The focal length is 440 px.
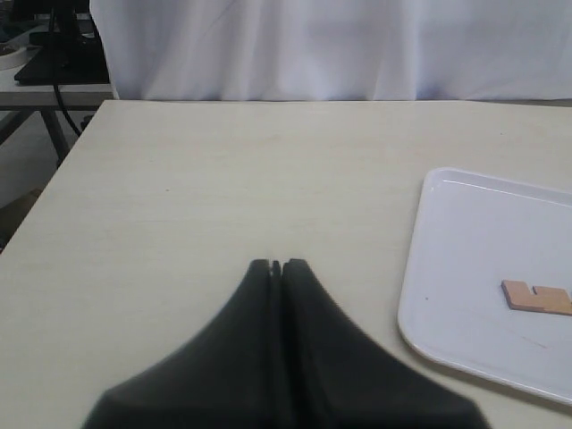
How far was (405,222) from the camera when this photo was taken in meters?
0.43

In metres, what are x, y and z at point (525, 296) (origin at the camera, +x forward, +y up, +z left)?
(0.344, -0.079, -0.187)

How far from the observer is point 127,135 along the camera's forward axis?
1.908 feet

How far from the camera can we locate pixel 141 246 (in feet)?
1.33

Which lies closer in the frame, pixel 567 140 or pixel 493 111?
pixel 567 140

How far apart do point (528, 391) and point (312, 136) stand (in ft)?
1.25

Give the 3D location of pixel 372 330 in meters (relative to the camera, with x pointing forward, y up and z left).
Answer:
(0.335, -0.103, -0.067)

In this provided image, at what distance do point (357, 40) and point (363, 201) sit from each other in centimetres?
27.7

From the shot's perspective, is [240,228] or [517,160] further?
[517,160]

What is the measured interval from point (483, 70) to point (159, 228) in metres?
0.51

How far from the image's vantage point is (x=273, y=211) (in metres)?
0.45

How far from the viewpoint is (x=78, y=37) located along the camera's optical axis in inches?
30.46

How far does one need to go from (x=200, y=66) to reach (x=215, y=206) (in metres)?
0.28

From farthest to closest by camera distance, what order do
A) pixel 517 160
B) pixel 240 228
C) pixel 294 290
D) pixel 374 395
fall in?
1. pixel 517 160
2. pixel 240 228
3. pixel 294 290
4. pixel 374 395

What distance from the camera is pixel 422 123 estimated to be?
23.93 inches

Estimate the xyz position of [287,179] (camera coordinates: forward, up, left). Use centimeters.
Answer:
(49.5, 1.7, -0.3)

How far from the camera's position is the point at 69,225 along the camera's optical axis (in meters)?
0.43

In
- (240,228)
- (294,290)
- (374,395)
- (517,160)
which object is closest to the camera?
(374,395)

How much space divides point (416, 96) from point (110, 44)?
1.485 feet

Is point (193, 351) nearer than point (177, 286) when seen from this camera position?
Yes

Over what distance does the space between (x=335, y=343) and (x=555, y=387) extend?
28.1 centimetres

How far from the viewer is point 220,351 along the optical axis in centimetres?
6.9

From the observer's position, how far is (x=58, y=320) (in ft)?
1.10
